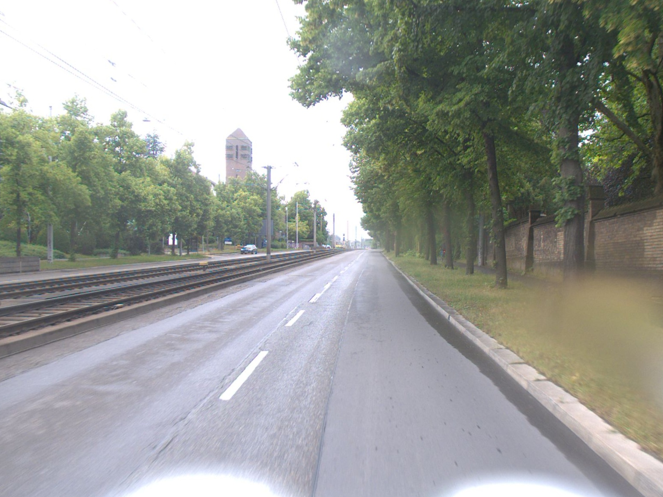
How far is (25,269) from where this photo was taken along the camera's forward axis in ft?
125

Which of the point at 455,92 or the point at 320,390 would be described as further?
the point at 455,92

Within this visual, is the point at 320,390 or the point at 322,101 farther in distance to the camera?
the point at 322,101

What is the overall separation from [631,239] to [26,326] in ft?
51.6

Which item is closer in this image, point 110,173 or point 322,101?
point 322,101

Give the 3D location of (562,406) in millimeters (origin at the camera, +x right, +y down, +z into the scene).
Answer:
(2081, 1359, 6156)

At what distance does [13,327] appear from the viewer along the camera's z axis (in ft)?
41.5

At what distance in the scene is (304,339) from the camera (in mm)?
11205

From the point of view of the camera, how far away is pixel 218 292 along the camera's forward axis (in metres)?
21.2

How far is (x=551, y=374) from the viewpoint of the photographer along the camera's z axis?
7.45 metres

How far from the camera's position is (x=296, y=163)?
5620 cm

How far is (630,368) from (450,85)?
43.8 ft

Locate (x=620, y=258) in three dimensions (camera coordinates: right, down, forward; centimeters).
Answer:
(863, 29, 2027)

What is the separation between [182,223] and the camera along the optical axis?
238 ft

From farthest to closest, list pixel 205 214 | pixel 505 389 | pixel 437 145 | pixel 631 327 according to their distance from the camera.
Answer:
pixel 205 214 > pixel 437 145 > pixel 631 327 > pixel 505 389

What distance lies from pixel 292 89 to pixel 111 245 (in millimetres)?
53098

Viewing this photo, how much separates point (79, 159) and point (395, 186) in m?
21.4

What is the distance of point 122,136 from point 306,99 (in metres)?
39.9

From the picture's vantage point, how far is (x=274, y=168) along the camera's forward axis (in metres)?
55.3

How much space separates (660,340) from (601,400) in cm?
396

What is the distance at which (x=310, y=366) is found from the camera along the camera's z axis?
883 cm

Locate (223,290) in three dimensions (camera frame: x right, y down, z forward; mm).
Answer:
(-3357, 1240, 21799)

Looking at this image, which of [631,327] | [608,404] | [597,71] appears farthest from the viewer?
[597,71]
